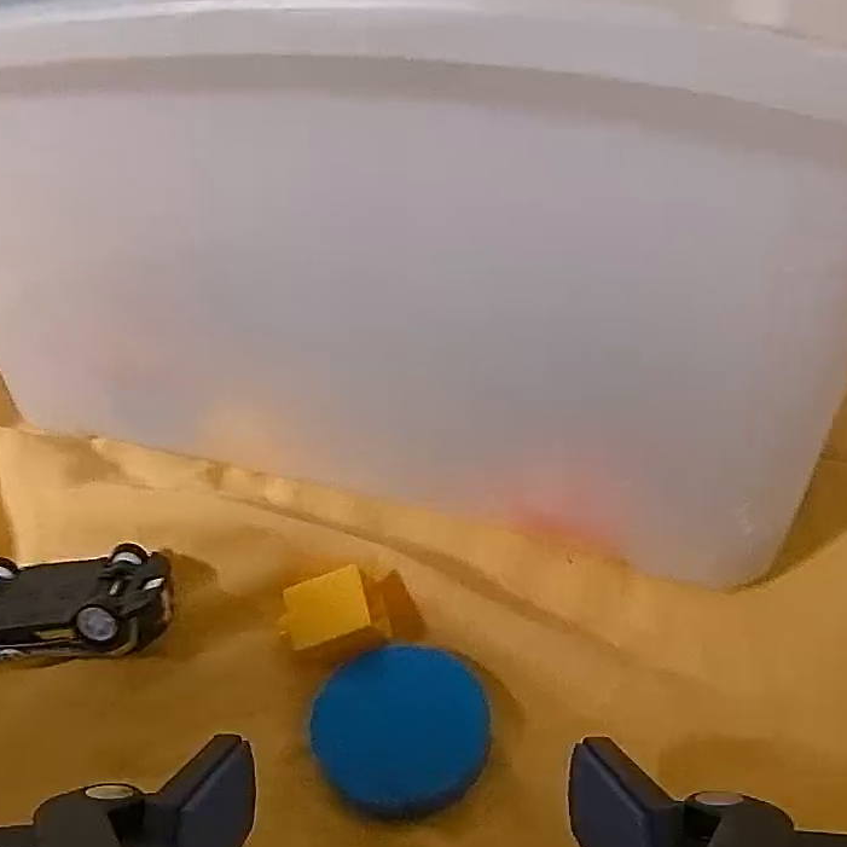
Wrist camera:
In standard pixel coordinates, does the small yellow block at (x=342, y=613) have a larger x-coordinate than the car at (x=100, y=602)? yes
Looking from the camera, where would a wedge on the car at (x=100, y=602) stop it from drifting sideways into the small yellow block at (x=342, y=613), left or right? right
